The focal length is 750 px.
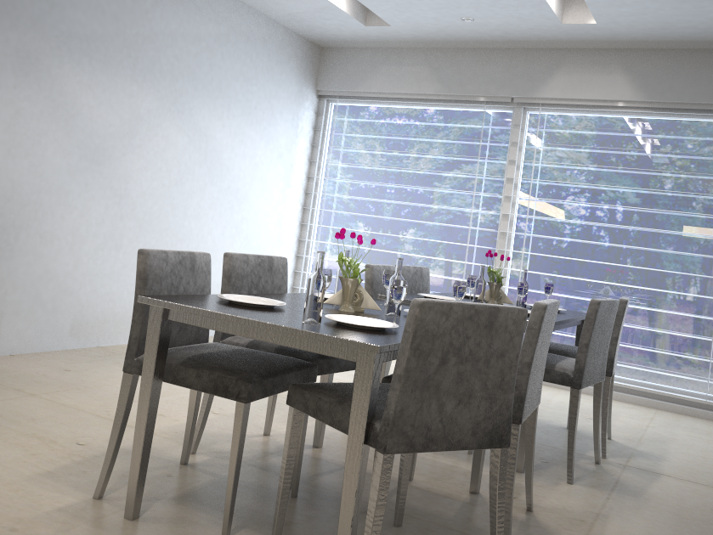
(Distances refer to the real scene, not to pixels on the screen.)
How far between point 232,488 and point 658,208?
4228 mm

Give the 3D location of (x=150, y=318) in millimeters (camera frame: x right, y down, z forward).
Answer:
(-596, 145, 2195)

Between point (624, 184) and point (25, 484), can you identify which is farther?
point (624, 184)

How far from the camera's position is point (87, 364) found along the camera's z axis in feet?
13.6

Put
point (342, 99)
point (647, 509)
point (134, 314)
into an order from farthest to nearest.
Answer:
point (342, 99) > point (647, 509) > point (134, 314)

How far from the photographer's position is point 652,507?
3.04m

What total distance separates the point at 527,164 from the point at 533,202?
1.00 feet

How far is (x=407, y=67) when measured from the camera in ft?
20.1

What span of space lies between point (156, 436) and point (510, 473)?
1.42 meters

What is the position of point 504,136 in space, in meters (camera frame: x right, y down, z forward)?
(1.18, -1.04, 5.91)

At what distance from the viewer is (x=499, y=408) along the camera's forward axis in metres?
2.04

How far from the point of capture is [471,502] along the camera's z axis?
2.79m

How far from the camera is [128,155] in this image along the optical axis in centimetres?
465

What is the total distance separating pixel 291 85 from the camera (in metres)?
6.16

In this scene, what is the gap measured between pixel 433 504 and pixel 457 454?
2.31ft

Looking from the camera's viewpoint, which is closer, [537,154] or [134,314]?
[134,314]

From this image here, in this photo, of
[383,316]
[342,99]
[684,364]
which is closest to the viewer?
[383,316]

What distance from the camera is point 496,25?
17.1 feet

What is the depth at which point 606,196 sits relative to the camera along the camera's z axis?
5.56 m

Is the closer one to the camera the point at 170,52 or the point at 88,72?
the point at 88,72

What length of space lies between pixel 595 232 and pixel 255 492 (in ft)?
12.5

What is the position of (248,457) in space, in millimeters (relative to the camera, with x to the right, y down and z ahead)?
(-411, 718, 2945)

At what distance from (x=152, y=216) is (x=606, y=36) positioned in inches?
132
